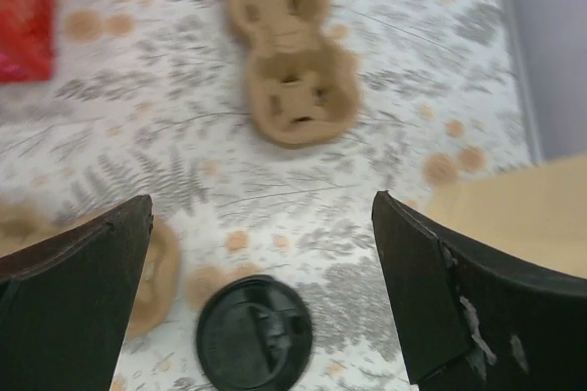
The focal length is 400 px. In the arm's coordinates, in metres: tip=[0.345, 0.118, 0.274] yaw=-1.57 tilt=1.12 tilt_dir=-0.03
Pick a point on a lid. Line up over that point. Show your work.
Lid: pixel (255, 325)
Spot straight below the gripper: (247, 236)
Offset right in the picture ≈ 0.005 m
Offset up in the picture ≈ -0.068 m
Picture right, in the arm's axes = (cos(yaw), sin(yaw)) = (cos(-1.57), sin(-1.57)) = (0.001, -1.000)
Picture up, in the arm's axes = (-sin(yaw), cos(yaw)) = (1.000, 0.001)
Move = offset right × picture right + offset up × picture up = 0.005 × (0.001, -1.000) + (-0.068) × (1.000, 0.001) = (-0.068, -0.005) m
Target = tip + move = (0.345, 0.118) + (-0.068, -0.005) = (0.277, 0.113) m
Length of the move = √((-0.068)² + (-0.005)²) = 0.068 m
Already lined up (within 0.02 m)? 0.068 ≥ 0.02, so no
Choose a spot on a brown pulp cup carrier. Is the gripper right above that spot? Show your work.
Brown pulp cup carrier: pixel (300, 81)
Spot straight below the gripper: (247, 236)
Offset right in the picture ≈ 0.053 m
Offset up in the picture ≈ 0.159 m
Picture right, in the arm's axes = (cos(yaw), sin(yaw)) = (cos(-1.57), sin(-1.57)) = (0.001, -1.000)
Picture up, in the arm's axes = (-sin(yaw), cos(yaw)) = (1.000, 0.001)
Move = offset right × picture right + offset up × picture up = 0.053 × (0.001, -1.000) + 0.159 × (1.000, 0.001) = (0.159, -0.053) m
Target = tip + move = (0.345, 0.118) + (0.159, -0.053) = (0.504, 0.065) m
Length of the move = √(0.159² + (-0.053)²) = 0.168 m
Lined up (within 0.02 m)? 0.168 ≥ 0.02, so no
